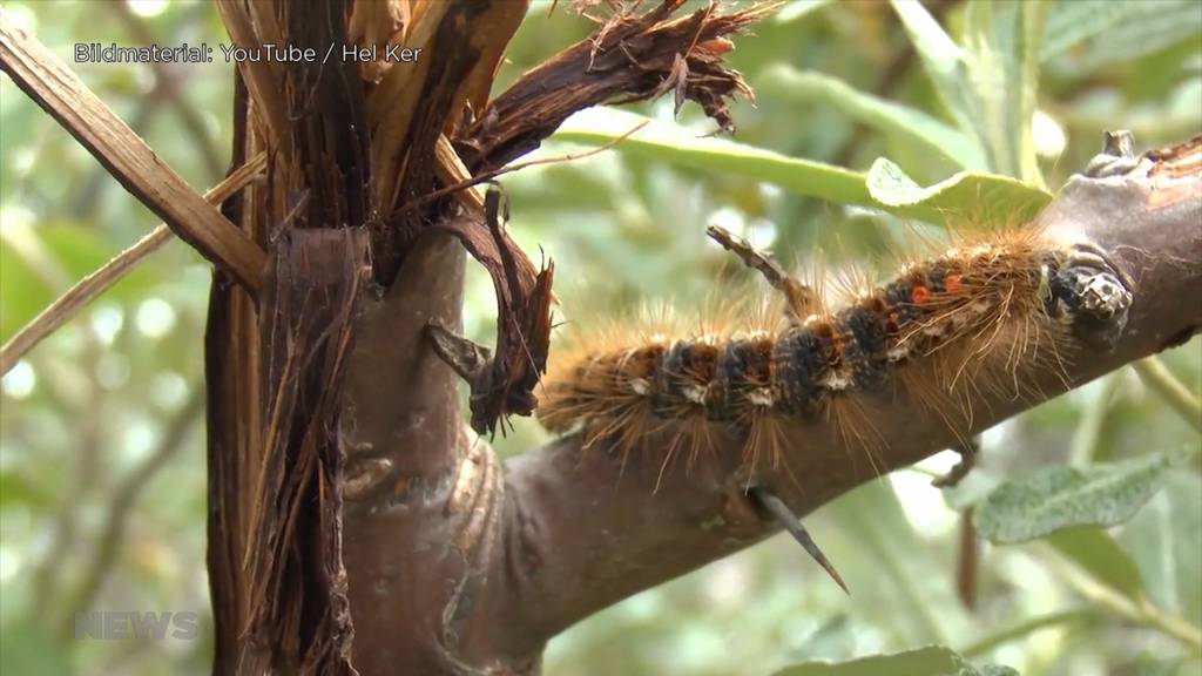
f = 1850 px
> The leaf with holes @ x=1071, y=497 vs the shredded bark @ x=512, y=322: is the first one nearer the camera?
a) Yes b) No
b) No
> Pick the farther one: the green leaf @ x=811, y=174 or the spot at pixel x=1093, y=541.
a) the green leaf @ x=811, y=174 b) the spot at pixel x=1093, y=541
b) the spot at pixel x=1093, y=541
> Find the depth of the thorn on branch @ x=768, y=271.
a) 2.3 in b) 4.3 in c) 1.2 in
b) 4.3 in
